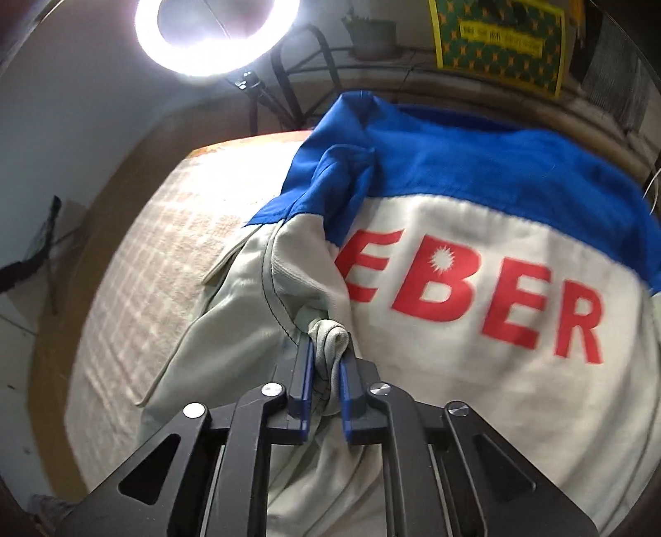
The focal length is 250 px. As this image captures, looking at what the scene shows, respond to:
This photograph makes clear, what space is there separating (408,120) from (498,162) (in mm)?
94

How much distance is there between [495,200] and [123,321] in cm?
38.7

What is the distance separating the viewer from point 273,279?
0.13 m

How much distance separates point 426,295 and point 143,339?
25.7cm

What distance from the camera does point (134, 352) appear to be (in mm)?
201

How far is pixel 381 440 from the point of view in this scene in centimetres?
6.7

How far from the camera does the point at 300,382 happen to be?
8.3 centimetres

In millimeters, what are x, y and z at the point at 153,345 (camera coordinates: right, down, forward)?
(-163, 67, 194)

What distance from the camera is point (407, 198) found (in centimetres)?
16.3

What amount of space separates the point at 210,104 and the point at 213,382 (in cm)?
193.0

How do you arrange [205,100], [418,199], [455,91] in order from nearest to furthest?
1. [418,199]
2. [455,91]
3. [205,100]

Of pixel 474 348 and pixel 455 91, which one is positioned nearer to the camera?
pixel 474 348

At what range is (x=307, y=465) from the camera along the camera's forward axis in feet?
0.35

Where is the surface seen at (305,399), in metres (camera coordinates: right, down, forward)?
(-0.007, 0.040, 0.075)

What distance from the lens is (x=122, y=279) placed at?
27.6cm

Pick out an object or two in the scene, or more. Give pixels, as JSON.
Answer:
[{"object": "yellow-bordered sign", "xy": [500, 37]}, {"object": "ring light", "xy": [215, 45]}]

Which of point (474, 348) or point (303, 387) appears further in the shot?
point (474, 348)

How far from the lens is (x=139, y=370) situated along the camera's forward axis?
0.19m
